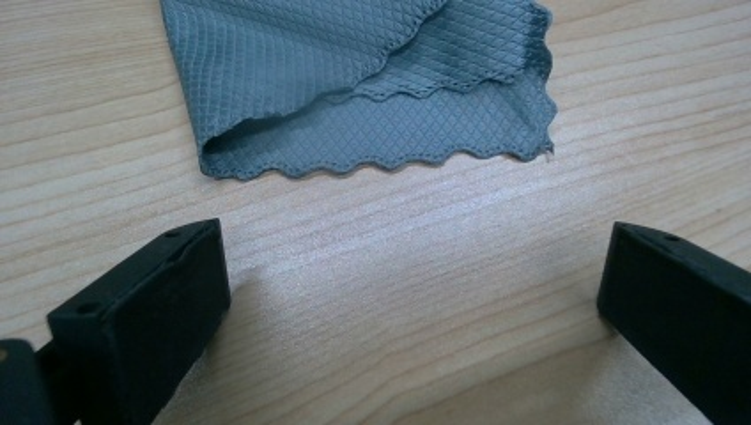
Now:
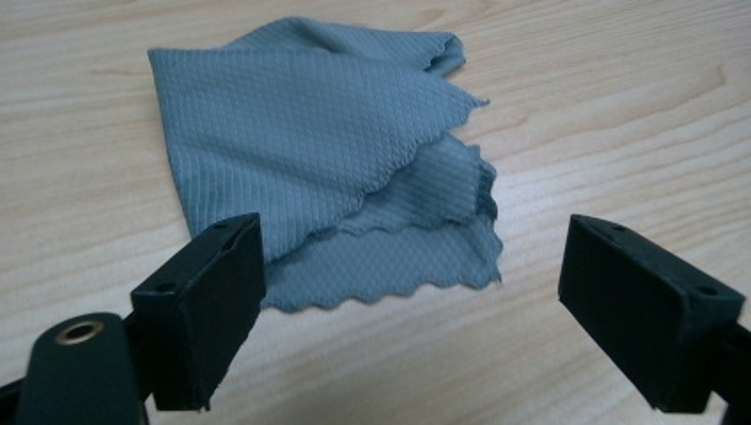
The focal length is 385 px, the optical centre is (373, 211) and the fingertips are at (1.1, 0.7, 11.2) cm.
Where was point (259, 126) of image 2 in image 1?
out of view
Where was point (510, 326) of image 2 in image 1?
[565, 201]
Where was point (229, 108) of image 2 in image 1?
out of view
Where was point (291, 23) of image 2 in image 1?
out of view
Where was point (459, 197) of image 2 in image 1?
[503, 49]
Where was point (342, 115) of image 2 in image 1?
out of view
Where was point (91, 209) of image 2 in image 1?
[78, 73]
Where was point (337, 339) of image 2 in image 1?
[351, 207]
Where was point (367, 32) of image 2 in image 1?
out of view
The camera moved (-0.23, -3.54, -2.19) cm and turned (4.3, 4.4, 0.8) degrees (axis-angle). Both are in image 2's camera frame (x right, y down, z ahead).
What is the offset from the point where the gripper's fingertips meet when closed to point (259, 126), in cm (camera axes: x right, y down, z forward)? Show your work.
Match in image 1: out of view, so can't triangulate
Depth by eye: about 15.7 cm
Right of the camera = (x - centre x) * depth / focal length = (259 - 373) * 15.7 / 385 = -4.6 cm
Down from the camera = (y - centre y) * depth / focal length = (126 - 211) * 15.7 / 385 = -3.5 cm
From the fingertips = (right, down, depth) - fingertips = (-4.6, -3.5, 15.7) - (1.1, 0.7, 11.2) = (-5.7, -4.2, 4.5) cm
Would the fingertips close on that exact spot? no
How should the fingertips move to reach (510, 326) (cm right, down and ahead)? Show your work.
Match in image 1: (565, 201)
Lens distortion: small
Without the rotation = (565, 201) rotated by (-4.3, -4.4, -0.8) degrees = (530, 227)
Disparity in y = 227 - 326 = -99 px
Pixels from centre = 227 - 211 = 16 px
Depth = (focal length * move down - pixels from centre * move ahead) / disparity = (385 * (-3.54) - 16 * (-2.19)) / (-99) = (-1362.9 - (-35.04)) / (-99) = -1327.86 / (-99) = 13.4 cm
Right of the camera = (x - centre x) * depth / focal length = (510 - 373) * 13.4 / 385 = 4.8 cm
Down from the camera = (y - centre y) * depth / focal length = (326 - 211) * 13.4 / 385 = 4.0 cm
From the fingertips = (right, down, depth) - fingertips = (4.8, 4.0, 13.4) - (1.1, 0.7, 11.2) = (3.7, 3.3, 2.2) cm
Would the fingertips close on that exact spot? no
